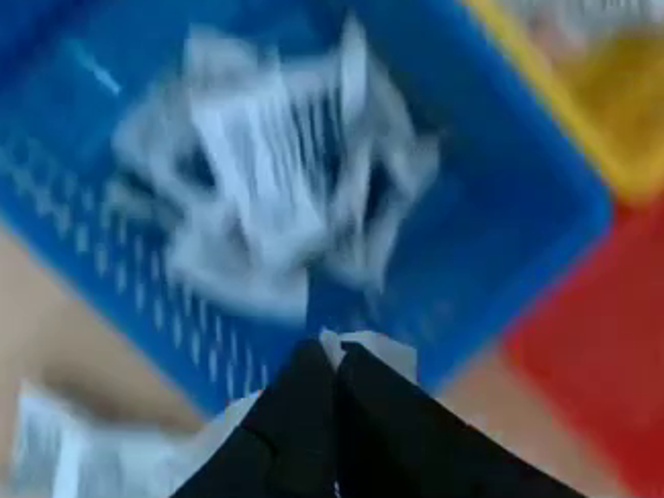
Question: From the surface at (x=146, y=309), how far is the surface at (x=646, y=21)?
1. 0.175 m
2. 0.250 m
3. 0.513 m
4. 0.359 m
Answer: 1. 0.175 m

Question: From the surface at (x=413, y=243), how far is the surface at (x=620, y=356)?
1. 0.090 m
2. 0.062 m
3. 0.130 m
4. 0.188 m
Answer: 1. 0.090 m

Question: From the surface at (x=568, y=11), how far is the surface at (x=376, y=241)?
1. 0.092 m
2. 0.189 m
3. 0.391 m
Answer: 1. 0.092 m

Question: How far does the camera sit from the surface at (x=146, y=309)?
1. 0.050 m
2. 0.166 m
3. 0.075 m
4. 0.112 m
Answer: 2. 0.166 m

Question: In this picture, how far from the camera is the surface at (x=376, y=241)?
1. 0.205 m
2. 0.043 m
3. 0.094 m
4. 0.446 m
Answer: 1. 0.205 m

